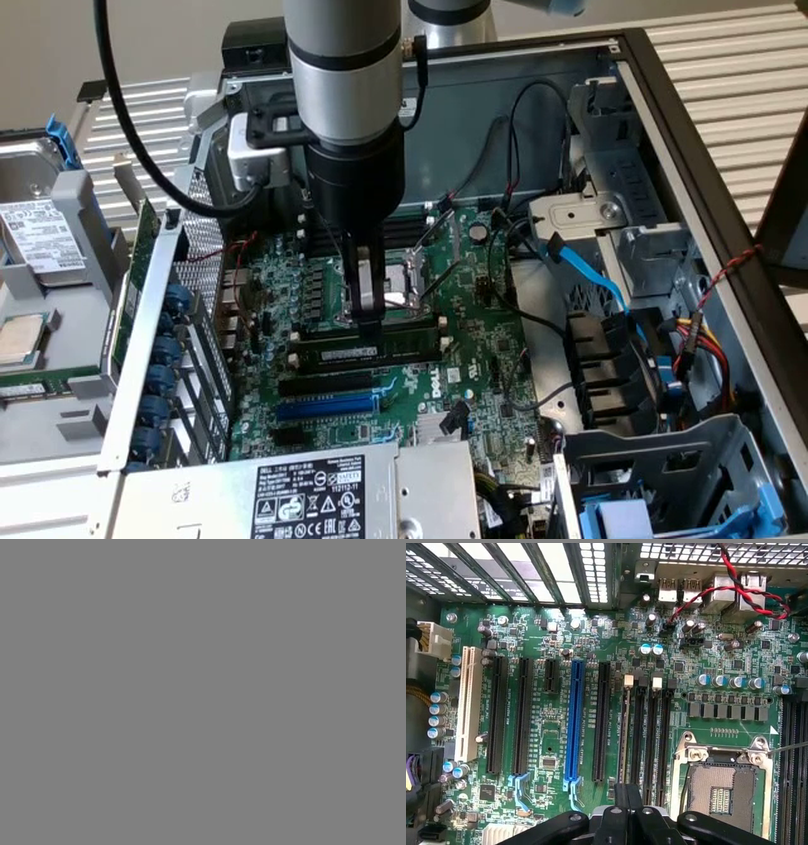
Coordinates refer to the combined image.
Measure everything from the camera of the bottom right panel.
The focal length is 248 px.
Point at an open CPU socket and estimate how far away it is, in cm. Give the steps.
Position in the image: (720, 788)
Endpoints: (672, 781), (771, 787)
Span in pixels = sqrt((771 - 672)^2 + (787 - 781)^2) = 99 px
True span ≈ 7.7 cm
Distance from the camera = focal length * true span / span in pixels = 248 * 7.7 / 99 = 19.3 cm
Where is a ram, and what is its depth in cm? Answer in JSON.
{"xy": [626, 731], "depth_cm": 19.2}
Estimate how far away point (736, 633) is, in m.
0.19
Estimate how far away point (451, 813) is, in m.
0.19
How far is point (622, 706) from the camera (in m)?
0.19
